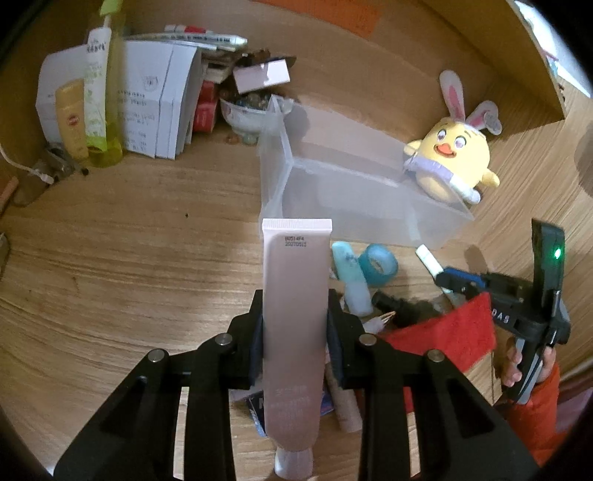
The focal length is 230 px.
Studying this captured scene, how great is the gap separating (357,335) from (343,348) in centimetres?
1.0

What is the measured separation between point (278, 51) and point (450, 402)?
0.41 meters

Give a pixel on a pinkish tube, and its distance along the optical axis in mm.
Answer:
(295,315), 92 mm

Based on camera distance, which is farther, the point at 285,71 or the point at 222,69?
the point at 285,71

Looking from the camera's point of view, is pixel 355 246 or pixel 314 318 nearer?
pixel 314 318

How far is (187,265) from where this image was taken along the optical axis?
154mm

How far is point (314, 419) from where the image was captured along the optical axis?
87mm

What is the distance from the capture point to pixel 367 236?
22.7cm

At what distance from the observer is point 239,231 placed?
0.625 ft

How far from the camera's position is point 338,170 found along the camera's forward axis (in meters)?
0.15

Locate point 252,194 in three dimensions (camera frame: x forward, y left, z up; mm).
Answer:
(227, 45, 46)

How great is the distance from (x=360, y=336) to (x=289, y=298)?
3.3 centimetres

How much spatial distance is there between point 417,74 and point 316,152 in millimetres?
280

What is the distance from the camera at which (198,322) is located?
5.16 inches

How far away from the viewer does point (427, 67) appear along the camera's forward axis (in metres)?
0.29

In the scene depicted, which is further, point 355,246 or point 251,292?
point 355,246

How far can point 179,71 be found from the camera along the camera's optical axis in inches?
5.83

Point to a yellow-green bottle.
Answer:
(111,93)

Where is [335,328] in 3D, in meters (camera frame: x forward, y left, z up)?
(0.083, -0.015, -0.035)

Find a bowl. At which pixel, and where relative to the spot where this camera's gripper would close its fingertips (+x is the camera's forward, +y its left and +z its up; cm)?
(245, 111), offset (11.8, 6.4, 19.6)
